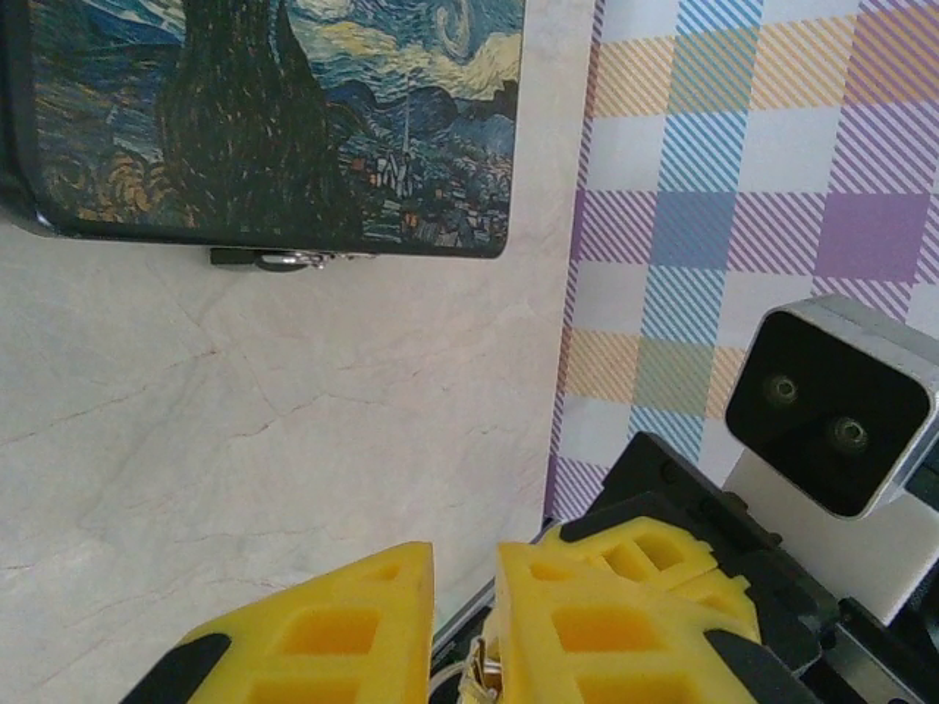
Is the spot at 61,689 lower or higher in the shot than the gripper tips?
In the shot, the spot at 61,689 appears lower than the gripper tips.
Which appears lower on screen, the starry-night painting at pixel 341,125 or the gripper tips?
The gripper tips are lower in the image.
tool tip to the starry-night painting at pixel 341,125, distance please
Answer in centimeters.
It measures 16.4 centimeters.
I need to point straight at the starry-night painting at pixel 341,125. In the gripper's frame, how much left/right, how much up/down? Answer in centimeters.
Move 4.2 centimeters to the left and 5.6 centimeters up.
